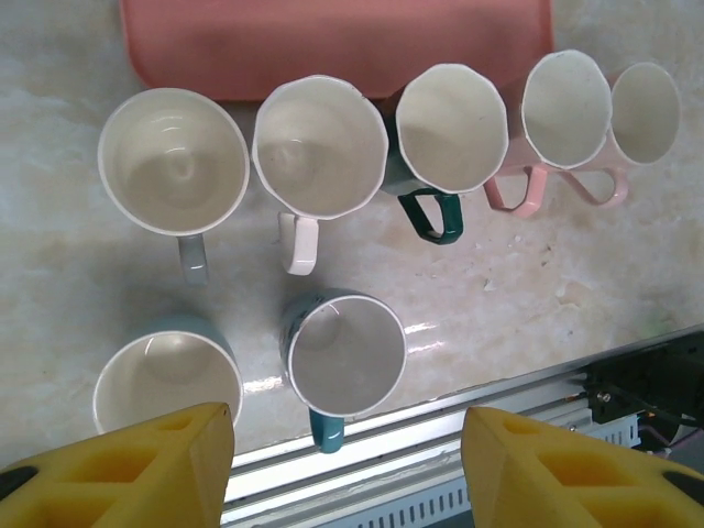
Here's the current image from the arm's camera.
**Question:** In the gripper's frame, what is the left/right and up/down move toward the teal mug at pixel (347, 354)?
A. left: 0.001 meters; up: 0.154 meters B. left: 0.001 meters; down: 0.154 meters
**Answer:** B

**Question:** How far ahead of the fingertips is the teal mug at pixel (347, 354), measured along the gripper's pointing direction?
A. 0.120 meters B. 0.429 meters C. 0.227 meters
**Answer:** C

